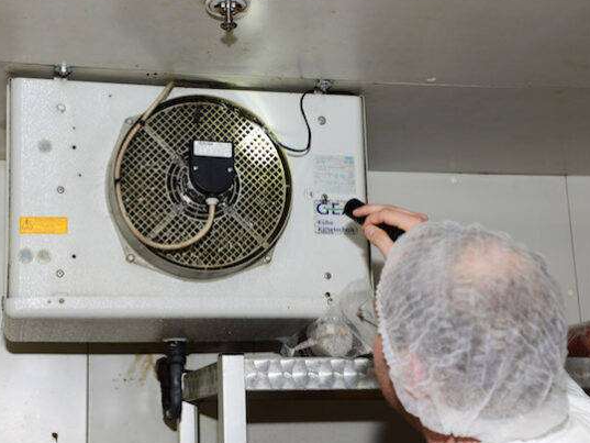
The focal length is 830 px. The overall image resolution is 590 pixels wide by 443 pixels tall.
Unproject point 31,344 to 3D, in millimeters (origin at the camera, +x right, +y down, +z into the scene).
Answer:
(-545, 254, 1718)

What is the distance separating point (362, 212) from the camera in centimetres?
130

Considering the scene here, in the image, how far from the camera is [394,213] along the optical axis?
49.0 inches

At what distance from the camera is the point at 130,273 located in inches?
52.0

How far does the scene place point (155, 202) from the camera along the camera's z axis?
51.6 inches

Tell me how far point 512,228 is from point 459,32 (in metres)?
0.81

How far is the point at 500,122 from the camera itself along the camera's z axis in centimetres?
172

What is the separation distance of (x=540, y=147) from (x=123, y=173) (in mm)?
1011

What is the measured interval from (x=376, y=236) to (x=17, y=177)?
1.88 ft

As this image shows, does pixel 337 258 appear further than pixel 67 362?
No

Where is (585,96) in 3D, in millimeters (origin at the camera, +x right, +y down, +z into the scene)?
(560, -242, 1612)

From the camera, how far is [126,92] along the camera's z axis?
1.39m

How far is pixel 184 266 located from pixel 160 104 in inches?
10.8

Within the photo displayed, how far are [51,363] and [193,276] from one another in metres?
0.55

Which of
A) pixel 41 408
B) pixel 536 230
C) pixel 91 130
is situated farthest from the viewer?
pixel 536 230

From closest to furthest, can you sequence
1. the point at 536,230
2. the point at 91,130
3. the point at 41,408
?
the point at 91,130, the point at 41,408, the point at 536,230

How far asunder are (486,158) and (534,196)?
0.65 ft

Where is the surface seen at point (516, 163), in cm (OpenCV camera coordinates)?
(53, -14, 199)

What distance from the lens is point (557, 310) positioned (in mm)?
1011

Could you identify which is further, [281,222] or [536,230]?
[536,230]

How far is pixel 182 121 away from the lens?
4.49 feet

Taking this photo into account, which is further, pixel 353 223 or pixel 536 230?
pixel 536 230

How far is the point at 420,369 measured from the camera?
1024 mm
